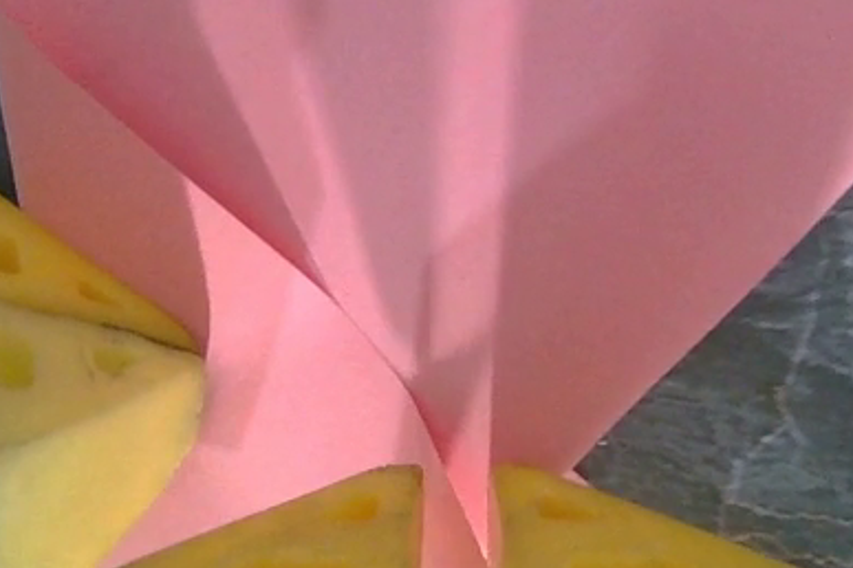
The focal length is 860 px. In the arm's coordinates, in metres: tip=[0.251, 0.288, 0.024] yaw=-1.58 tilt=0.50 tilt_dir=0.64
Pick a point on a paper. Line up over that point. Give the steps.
Paper: pixel (455, 14)
Going straight down, the gripper lands at: (473, 488)
Gap right in the image ≈ -0.001 m
Gap up in the image ≈ 0.053 m
Image right, in the arm's axes = (cos(yaw), sin(yaw)) = (cos(-1.58), sin(-1.58)) = (-0.009, -1.000)
Image up, in the arm's axes = (-sin(yaw), cos(yaw)) = (1.000, -0.009)
Move = gap right · image right + gap up · image up = -0.001 · (-0.009, -1.000) + 0.053 · (1.000, -0.009) = (0.053, 0.001) m
New position = tip + move = (0.251, 0.288) + (0.053, 0.001) = (0.304, 0.289) m
Distance to move = √(0.053² + 0.001²) = 0.053 m
Lined up before moving (within 0.02 m)? 0.053 ≥ 0.02, so no
